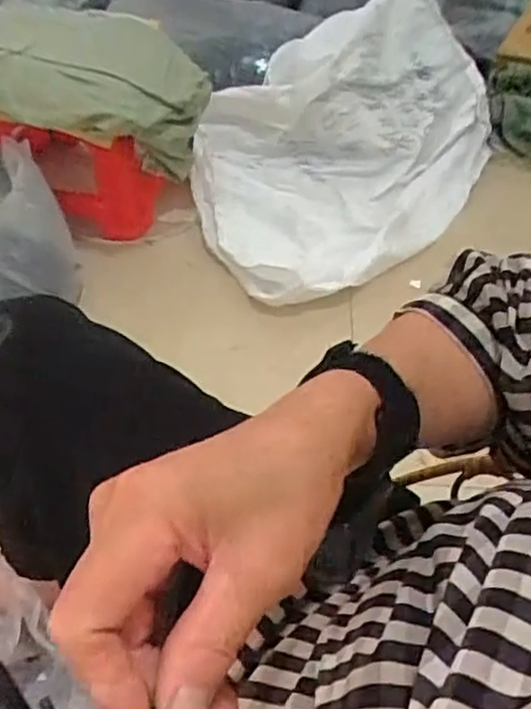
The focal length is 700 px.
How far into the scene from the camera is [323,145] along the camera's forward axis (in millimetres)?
1439

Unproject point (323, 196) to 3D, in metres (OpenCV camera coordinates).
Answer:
(0.115, -0.310, 1.375)

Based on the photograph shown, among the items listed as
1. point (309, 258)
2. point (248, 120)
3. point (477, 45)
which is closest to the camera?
point (309, 258)

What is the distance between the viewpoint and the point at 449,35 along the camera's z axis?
1564 millimetres

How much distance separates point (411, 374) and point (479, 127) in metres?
1.331

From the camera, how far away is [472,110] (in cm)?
151.3

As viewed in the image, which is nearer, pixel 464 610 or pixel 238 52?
pixel 464 610

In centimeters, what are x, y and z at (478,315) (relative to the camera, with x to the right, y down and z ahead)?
(11.3, -2.0, 36.9)

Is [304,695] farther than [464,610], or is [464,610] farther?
[304,695]

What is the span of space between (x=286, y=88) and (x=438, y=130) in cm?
35.0

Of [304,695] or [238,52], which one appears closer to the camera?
[304,695]

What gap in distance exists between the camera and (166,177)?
1266 millimetres

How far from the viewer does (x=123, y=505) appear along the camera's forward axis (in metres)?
0.213

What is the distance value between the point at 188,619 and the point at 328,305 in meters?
1.042

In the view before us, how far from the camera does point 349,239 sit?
4.336ft

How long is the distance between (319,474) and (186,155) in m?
1.069

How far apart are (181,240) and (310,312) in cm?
31.8

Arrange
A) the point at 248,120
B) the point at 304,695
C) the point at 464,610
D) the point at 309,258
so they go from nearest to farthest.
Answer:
the point at 464,610, the point at 304,695, the point at 309,258, the point at 248,120

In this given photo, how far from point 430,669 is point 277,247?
107.6 cm

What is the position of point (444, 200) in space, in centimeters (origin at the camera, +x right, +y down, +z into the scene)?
(37.3, -32.0, 145.9)

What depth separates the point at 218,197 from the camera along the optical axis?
1.371 metres

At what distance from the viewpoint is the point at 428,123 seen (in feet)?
4.856

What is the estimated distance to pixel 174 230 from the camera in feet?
4.518
